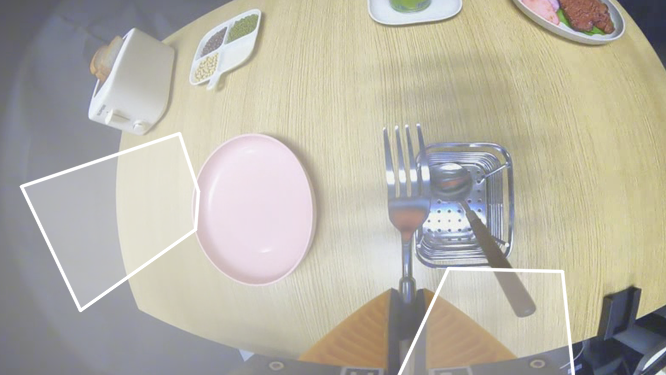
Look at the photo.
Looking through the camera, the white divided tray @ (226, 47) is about 42.1 cm away.
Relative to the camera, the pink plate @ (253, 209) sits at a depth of 36.9 cm.
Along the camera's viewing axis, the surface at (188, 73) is 47.6 cm out.
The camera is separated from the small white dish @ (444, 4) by 29.7 cm.
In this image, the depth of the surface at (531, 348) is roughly 22.6 cm.
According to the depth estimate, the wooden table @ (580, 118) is 22.9 cm from the camera.
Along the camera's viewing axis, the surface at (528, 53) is 25.4 cm out.
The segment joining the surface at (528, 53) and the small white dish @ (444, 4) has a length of 14.8 cm.
